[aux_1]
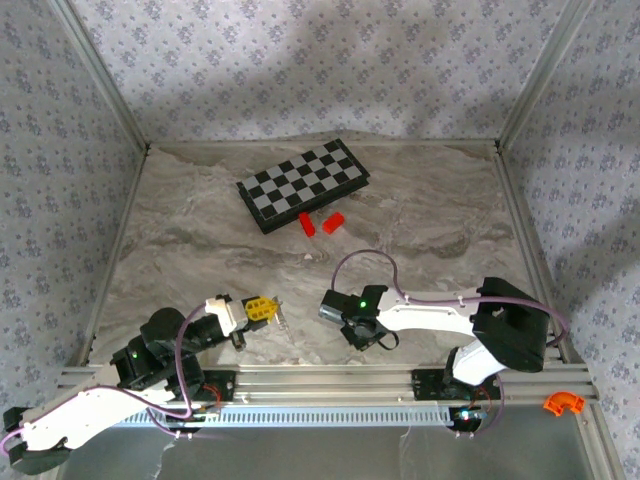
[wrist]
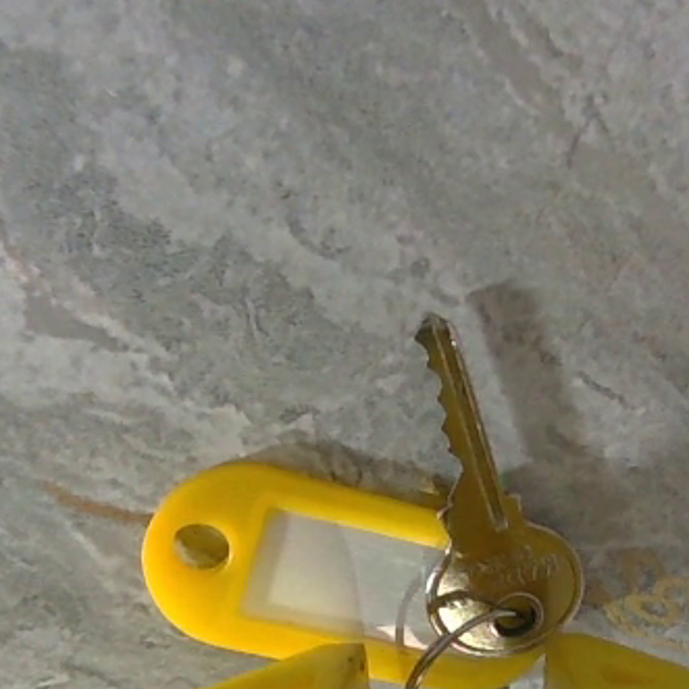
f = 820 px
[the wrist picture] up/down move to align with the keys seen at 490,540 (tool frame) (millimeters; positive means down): -16
